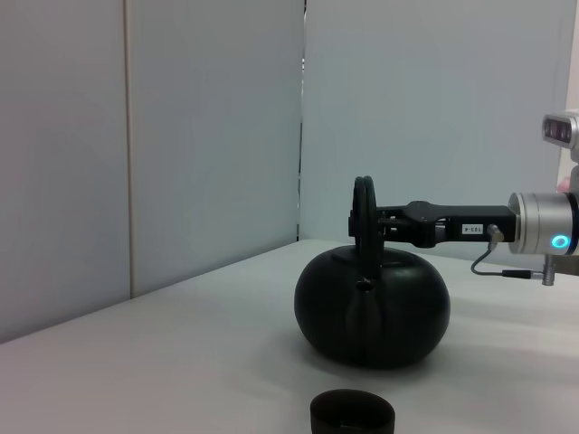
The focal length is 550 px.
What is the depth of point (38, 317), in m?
0.533
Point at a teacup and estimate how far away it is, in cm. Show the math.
Location: (352, 417)
Edge pixels: (310, 411), (393, 411)
Size in the image = 393 - 310 = 83 px
Actual size ≈ 5.0 cm
Depth = focal length · actual size / size in the image = 550 · 5.0 / 83 = 33.1 cm
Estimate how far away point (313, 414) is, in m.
0.335
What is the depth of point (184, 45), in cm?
66.2
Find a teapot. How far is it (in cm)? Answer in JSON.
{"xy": [371, 308], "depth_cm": 40.9}
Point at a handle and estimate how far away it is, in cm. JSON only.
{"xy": [362, 218], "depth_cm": 44.0}
